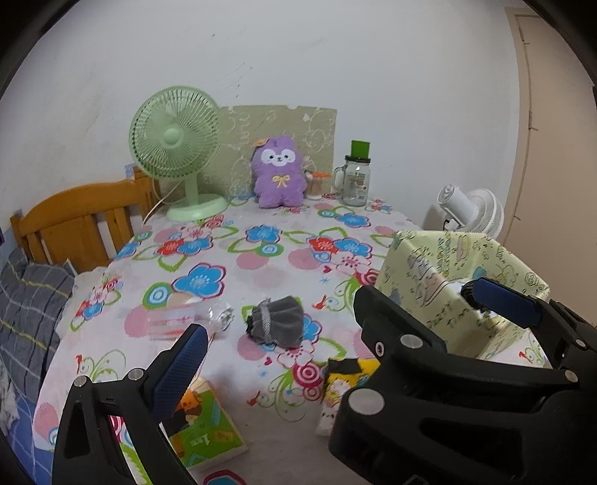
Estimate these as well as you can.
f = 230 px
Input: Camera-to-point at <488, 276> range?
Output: 272 millimeters
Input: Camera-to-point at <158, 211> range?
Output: 577 millimeters
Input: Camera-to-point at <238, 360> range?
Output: 213 millimeters
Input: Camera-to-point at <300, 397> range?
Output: 182 millimeters
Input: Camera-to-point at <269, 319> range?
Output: 217 millimeters
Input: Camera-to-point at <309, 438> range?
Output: 148 millimeters
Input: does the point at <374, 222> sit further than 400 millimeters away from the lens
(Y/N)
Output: Y
